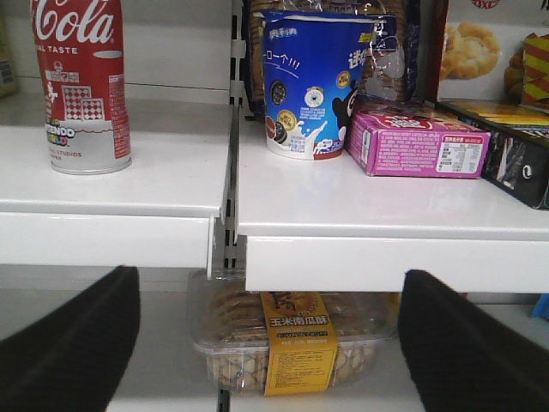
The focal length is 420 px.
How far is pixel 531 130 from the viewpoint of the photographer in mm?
299

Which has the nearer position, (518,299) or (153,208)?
(153,208)

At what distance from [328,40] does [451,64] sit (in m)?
0.251

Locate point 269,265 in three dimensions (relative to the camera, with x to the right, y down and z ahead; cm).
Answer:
(-0.3, 3.7, 22.2)

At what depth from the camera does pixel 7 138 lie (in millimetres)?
349

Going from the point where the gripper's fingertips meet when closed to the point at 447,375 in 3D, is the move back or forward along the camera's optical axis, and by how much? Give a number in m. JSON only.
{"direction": "back", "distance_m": 0.025}

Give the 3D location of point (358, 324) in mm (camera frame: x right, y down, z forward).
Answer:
(93, 147, 482)

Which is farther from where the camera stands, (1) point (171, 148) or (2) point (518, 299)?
(2) point (518, 299)

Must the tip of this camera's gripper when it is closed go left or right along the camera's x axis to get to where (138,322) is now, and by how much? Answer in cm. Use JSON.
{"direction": "left", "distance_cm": 3.8}

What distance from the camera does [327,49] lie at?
30.5 cm

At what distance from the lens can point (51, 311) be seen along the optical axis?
61.2 cm

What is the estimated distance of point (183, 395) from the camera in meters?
0.489

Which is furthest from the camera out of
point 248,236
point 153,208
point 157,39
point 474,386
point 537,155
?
point 157,39

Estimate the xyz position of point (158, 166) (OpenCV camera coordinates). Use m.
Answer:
(-0.086, -0.021, 0.311)

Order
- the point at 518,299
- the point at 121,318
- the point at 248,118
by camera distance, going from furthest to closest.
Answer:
the point at 518,299, the point at 248,118, the point at 121,318

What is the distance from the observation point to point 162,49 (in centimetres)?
53.0

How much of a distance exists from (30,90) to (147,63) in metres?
0.152

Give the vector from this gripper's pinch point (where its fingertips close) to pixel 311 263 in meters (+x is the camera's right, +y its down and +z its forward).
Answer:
(0.019, 0.007, 0.103)

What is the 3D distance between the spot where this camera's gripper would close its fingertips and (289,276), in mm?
104

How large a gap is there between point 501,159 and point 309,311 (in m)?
0.274

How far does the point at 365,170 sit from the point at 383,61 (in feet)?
0.638

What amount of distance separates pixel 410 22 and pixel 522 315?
1.617ft

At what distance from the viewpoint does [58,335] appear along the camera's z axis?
0.262 feet

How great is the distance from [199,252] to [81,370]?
0.157 meters

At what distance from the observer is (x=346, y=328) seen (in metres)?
0.472

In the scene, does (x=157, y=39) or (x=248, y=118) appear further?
(x=157, y=39)

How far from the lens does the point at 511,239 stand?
0.777ft
